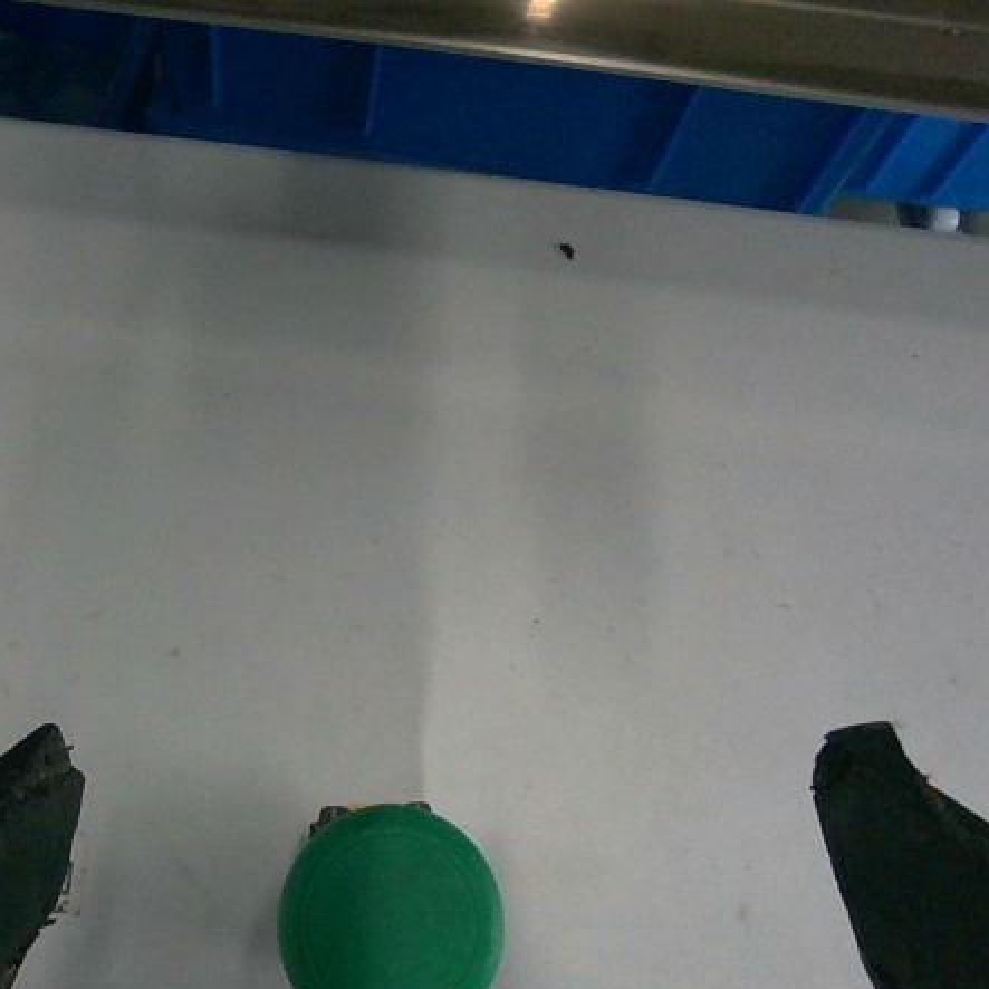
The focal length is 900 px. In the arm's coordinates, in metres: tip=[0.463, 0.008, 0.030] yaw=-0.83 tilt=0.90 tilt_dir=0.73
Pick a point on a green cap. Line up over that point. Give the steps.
Green cap: at (391, 925)
Going straight down, the gripper lands at: (413, 799)
Gap right in the image ≈ -0.004 m
Gap up in the image ≈ -0.019 m
Image right, in the arm's axes = (cos(yaw), sin(yaw)) = (cos(-0.83), sin(-0.83)) = (0.675, -0.738)
Image up, in the arm's axes = (-sin(yaw), cos(yaw)) = (0.738, 0.675)
Move = gap right × image right + gap up × image up = -0.004 × (0.675, -0.738) + (-0.019) × (0.738, 0.675) = (-0.017, -0.010) m
Goal = tip + move = (0.463, 0.008) + (-0.017, -0.010) = (0.446, -0.002) m
Length of the move = √((-0.017)² + (-0.010)²) = 0.01972 m
Already lined up (within 0.02 m)? 0.01972 < 0.02, so yes
